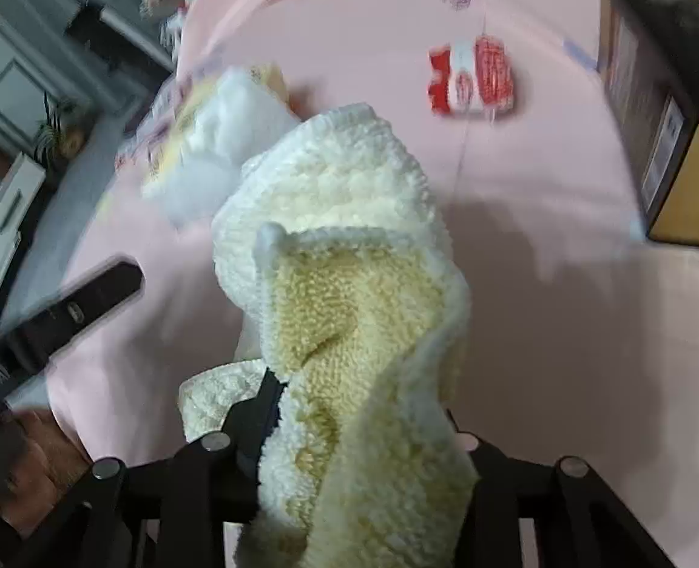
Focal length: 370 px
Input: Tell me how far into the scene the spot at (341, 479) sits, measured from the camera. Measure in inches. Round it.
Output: 3in
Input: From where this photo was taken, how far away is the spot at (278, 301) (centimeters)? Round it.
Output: 8cm
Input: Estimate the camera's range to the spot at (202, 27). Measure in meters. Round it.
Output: 0.50m
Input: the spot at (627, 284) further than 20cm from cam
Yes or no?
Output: no
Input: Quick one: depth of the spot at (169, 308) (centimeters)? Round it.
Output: 24cm
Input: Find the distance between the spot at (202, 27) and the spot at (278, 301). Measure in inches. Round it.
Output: 26in
